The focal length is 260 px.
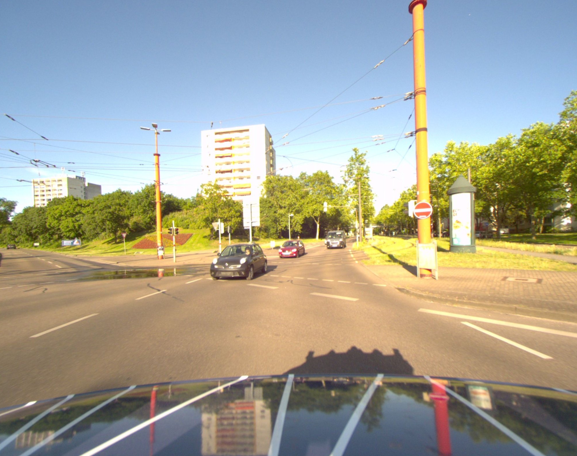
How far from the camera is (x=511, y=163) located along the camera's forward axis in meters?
29.6

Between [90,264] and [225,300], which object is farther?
[90,264]

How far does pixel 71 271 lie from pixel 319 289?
59.1ft

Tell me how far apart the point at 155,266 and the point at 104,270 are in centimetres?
329

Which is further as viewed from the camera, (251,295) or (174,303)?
(251,295)

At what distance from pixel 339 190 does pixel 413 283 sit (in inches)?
1198

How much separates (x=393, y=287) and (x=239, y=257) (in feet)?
22.9

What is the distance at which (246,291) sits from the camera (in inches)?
343

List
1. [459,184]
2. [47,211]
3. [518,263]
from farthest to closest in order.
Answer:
[47,211] > [459,184] > [518,263]

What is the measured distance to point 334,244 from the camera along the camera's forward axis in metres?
31.7

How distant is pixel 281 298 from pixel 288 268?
25.2 feet

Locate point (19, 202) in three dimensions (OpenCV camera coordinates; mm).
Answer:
(-29183, -2697, 29147)

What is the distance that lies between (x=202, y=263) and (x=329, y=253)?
1161cm

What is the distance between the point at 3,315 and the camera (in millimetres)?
6477

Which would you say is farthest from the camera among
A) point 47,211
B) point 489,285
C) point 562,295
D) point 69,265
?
point 47,211

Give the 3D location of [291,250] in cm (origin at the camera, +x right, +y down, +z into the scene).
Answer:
(21, 181, 2120)

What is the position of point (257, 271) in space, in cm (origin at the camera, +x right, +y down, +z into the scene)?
(-136, 192, 1161)

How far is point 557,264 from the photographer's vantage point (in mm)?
11327

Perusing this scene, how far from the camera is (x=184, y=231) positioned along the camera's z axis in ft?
179

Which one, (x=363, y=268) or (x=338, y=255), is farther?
(x=338, y=255)

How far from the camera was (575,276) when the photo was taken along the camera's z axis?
8687mm

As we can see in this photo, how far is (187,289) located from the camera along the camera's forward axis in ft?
30.4

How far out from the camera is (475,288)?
307 inches
